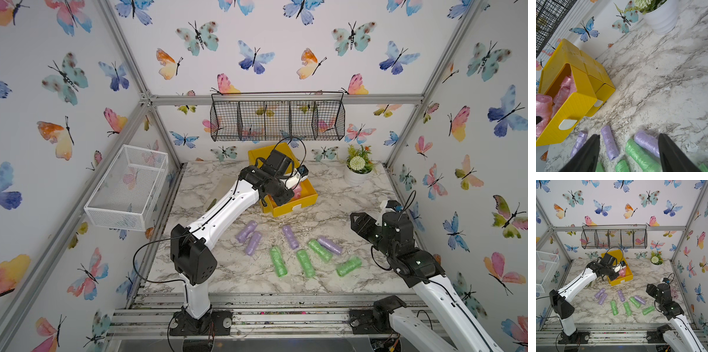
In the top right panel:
Input: offset fingertips→the green roll at (641, 156), gripper frame, all three axes
Output: Relative to the gripper's fingertips, the green roll at (641, 156) is positioned 0.040 m right, 0.190 m down and 0.092 m forward.
Input: What is the lateral distance, with direction, from the gripper tips to the purple roll at (647, 143)?
Output: To line the gripper up with the purple roll at (647, 143), it needs to move 0.056 m right.
Input: If the hand keeps moving straight where it points, how far until the fingertips are level with the purple roll at (647, 143)?
Output: The approach-axis offset between the TCP and the purple roll at (647, 143) is 0.108 m.
